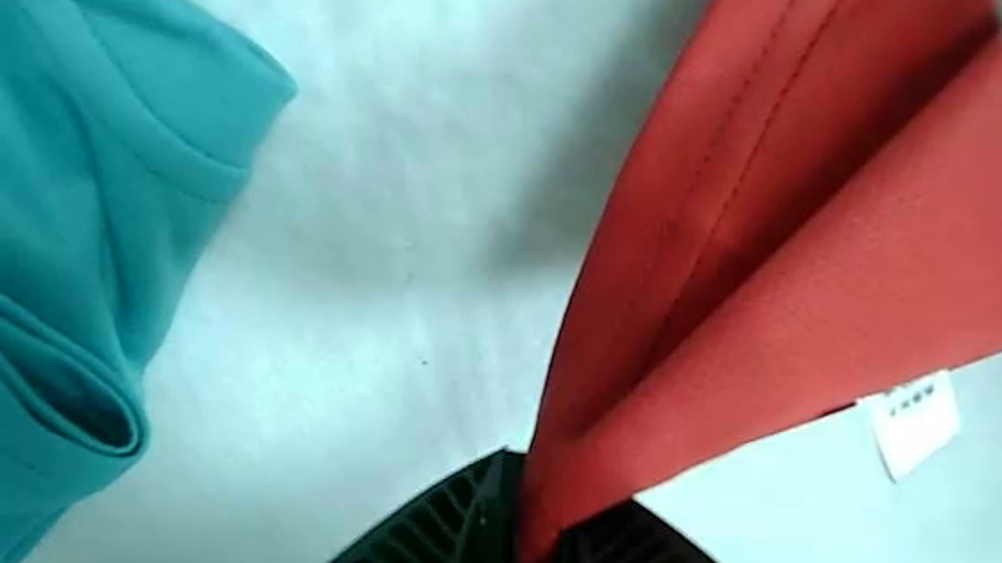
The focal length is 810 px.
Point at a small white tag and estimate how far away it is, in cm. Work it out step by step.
Location: (909, 424)
Opposite edges: (875, 442), (957, 407)
Size in the image = √((957 − 875)² + (442 − 407)²) = 89 px
Actual size ≈ 2.0 cm
Depth = focal length × actual size ÷ size in the image = 810 × 2.0 ÷ 89 = 18.2 cm
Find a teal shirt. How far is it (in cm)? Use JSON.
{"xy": [90, 205], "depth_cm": 12.8}
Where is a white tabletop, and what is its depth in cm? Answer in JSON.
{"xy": [414, 255], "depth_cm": 16.0}
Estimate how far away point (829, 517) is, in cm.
20.0
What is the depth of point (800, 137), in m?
0.131
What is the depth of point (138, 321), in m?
0.143
